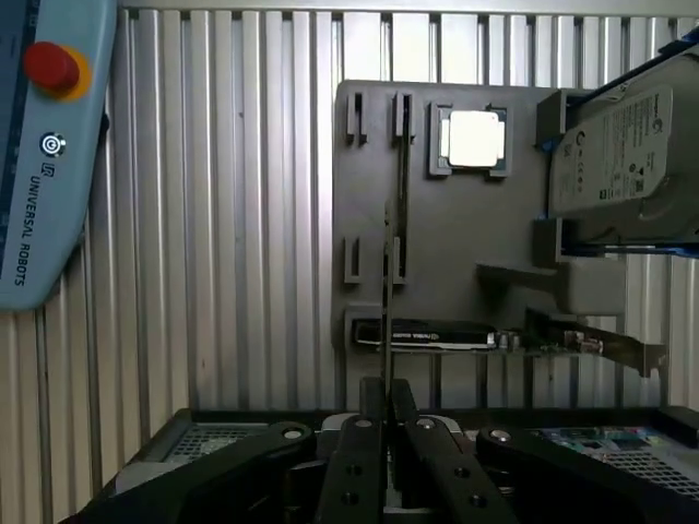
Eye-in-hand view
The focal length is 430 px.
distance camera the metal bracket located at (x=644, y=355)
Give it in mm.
232
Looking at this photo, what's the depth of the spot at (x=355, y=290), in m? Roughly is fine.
0.34
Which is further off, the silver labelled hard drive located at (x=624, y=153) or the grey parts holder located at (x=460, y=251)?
grey parts holder
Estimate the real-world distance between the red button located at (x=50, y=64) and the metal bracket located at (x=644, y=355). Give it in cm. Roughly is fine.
40
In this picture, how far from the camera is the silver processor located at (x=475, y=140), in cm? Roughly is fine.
33
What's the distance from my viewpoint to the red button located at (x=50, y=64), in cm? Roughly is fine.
28
